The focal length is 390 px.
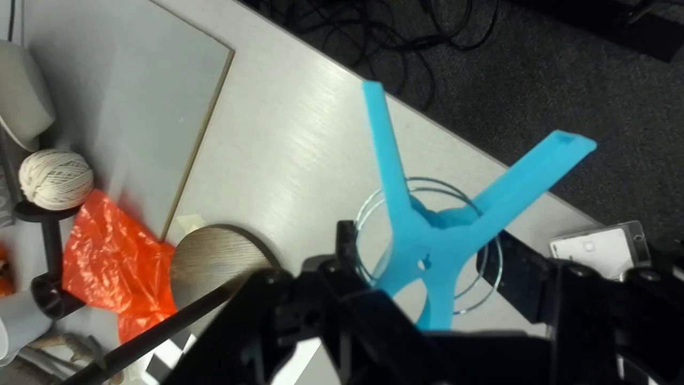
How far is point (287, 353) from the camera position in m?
0.119

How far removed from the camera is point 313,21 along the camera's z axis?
119.3 centimetres

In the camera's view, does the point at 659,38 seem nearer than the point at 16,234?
No

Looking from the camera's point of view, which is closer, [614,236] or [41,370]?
[614,236]

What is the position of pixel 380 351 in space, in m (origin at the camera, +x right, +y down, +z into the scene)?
(0.008, 0.033, 0.082)

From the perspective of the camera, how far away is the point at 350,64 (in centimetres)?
118.4

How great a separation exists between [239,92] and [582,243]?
375 mm

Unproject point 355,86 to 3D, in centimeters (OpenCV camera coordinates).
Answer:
(1.2, -10.7, 39.5)

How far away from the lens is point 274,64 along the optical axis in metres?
0.425

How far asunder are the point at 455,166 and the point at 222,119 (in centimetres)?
27.3

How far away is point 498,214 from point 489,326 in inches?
11.37

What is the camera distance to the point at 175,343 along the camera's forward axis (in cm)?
55.8

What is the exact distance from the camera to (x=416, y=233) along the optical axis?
154 mm

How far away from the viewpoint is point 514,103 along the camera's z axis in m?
1.026

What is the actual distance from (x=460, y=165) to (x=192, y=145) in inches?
12.60

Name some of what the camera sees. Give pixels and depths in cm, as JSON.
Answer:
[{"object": "blue peg", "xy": [427, 240], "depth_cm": 15.4}]

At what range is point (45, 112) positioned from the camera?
50.0cm

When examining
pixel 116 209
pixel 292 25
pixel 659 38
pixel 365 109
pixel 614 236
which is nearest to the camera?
pixel 614 236
